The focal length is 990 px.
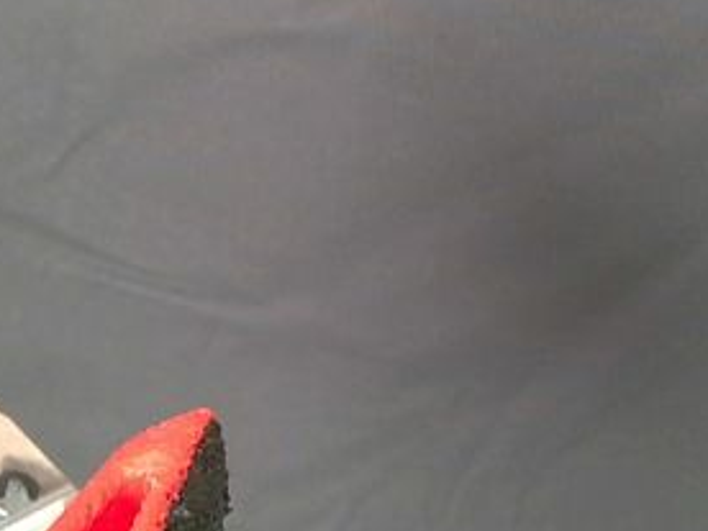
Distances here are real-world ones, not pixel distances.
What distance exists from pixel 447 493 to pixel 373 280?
9.2 cm

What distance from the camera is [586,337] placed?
0.33 m

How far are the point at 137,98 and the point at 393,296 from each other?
0.10m

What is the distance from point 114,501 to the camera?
0.09 metres

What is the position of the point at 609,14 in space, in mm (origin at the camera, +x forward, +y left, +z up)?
(277, -74, 73)

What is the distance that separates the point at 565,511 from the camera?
36.5 cm

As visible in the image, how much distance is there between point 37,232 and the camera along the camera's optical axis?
337 millimetres

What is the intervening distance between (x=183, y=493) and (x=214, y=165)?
23.6 cm

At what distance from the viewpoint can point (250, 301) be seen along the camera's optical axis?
1.113ft

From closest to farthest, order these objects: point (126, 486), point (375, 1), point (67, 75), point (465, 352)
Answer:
point (126, 486) < point (375, 1) < point (67, 75) < point (465, 352)

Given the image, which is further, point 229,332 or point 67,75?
point 229,332

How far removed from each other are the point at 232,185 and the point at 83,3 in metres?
0.07

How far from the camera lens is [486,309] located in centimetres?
32.9

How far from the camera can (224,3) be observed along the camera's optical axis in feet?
0.96

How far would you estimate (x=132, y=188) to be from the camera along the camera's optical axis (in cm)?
32.5

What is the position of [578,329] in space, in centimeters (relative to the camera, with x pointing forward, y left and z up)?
(32.7, -7.5, -2.1)

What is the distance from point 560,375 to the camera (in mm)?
337

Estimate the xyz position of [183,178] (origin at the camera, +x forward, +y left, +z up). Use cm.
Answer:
(32.1, 5.4, 2.8)

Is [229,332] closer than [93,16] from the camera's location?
No

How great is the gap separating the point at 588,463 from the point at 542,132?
127 mm

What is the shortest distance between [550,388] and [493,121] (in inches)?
3.91

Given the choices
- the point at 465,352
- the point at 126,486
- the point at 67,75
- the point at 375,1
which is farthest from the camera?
the point at 465,352
